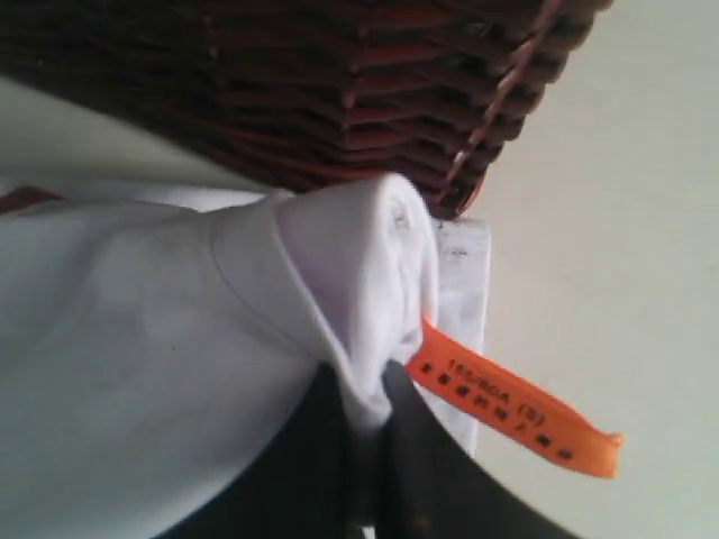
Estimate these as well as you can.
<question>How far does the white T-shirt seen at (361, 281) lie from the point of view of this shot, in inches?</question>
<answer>about 4 inches</answer>
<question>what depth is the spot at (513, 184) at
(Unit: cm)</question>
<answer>about 25 centimeters</answer>
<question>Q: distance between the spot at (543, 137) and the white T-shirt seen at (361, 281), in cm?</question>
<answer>about 18 centimeters</answer>
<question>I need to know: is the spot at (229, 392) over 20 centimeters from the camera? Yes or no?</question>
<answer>no</answer>
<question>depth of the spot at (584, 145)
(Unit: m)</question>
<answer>about 0.26 meters</answer>
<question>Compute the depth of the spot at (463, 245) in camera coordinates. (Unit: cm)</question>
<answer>about 24 centimeters</answer>
